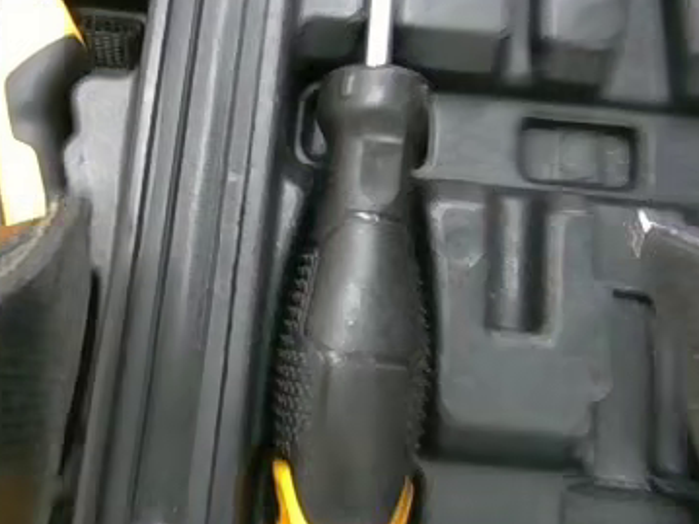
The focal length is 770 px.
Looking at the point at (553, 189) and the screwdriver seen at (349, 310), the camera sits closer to the screwdriver seen at (349, 310).
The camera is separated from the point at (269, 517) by 12.4cm.
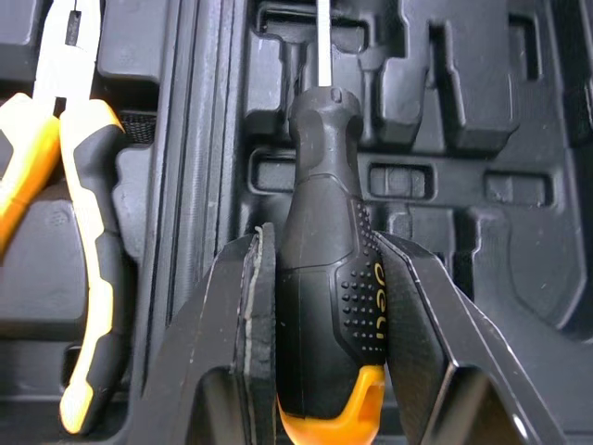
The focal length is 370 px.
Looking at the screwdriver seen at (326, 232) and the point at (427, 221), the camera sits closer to the screwdriver seen at (326, 232).
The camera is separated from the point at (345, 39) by 14.7cm.
